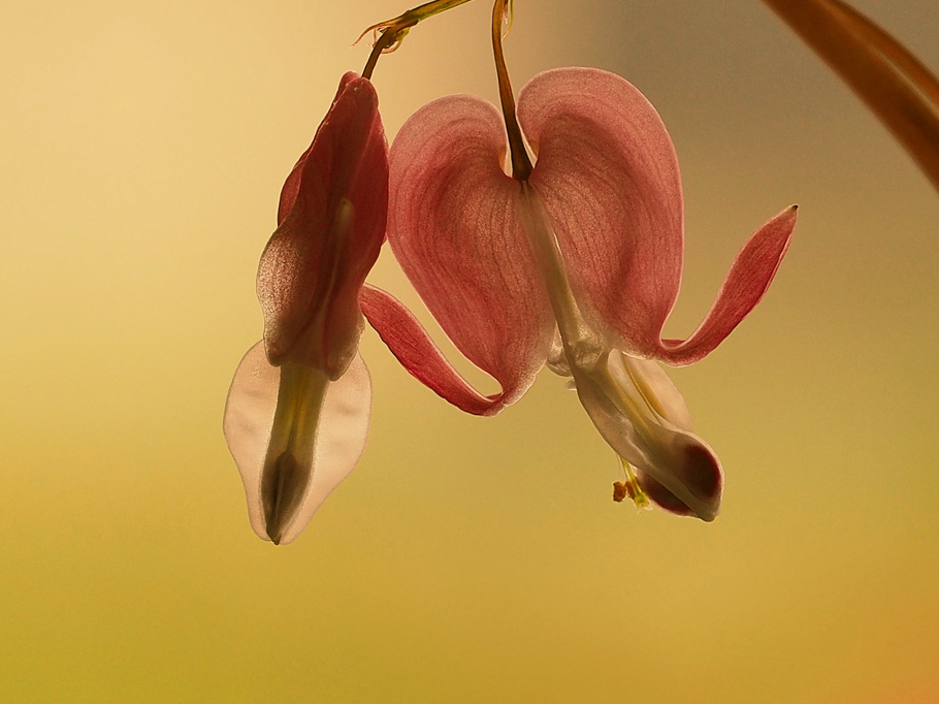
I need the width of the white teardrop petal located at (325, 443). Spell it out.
One centimetre.
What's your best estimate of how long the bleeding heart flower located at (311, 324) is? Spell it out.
Three centimetres.
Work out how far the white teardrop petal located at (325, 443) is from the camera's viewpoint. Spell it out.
Nine centimetres.
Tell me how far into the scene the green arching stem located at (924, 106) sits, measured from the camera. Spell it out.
Nine centimetres.
